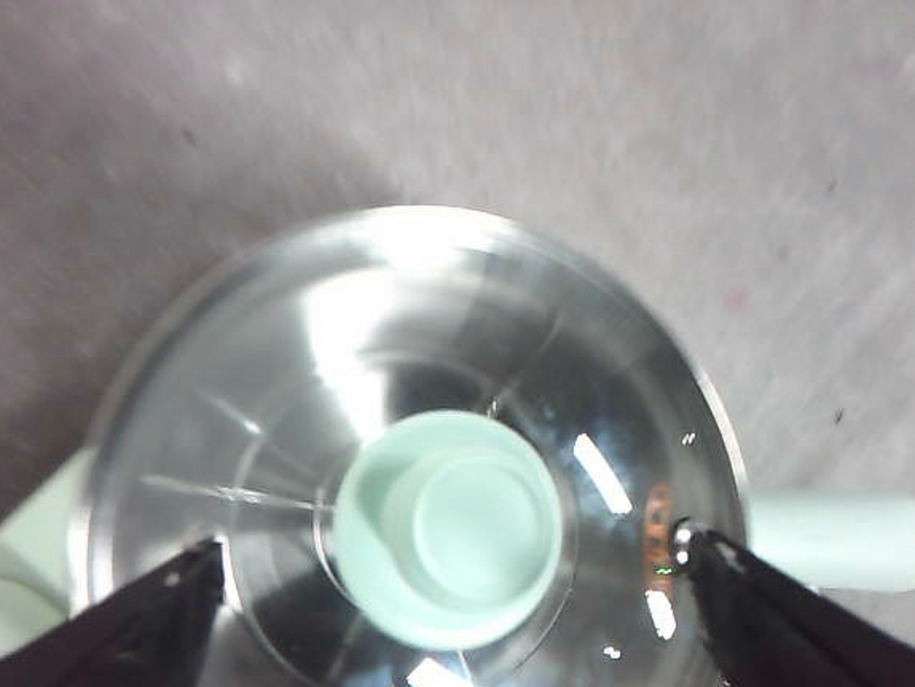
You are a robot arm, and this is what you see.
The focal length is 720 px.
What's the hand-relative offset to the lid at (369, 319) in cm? Left by 2.5 cm, up by 2.1 cm and forward by 7.7 cm.
